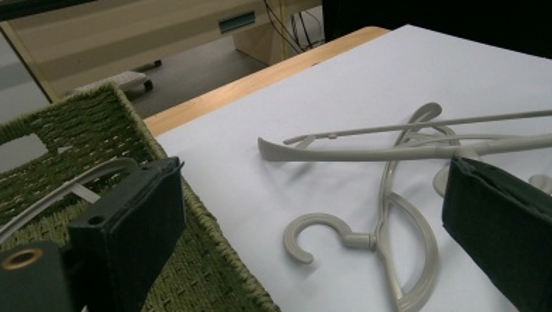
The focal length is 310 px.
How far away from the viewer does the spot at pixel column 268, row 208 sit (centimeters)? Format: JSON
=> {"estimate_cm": 32.6}
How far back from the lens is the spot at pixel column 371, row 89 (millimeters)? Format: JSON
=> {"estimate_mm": 486}
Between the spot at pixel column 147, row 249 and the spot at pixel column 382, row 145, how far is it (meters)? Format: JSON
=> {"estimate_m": 0.352}
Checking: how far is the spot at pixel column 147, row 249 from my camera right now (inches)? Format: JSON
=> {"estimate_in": 2.9}
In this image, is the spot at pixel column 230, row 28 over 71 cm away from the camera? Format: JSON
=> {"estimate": true}
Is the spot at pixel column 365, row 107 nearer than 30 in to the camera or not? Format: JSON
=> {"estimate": true}
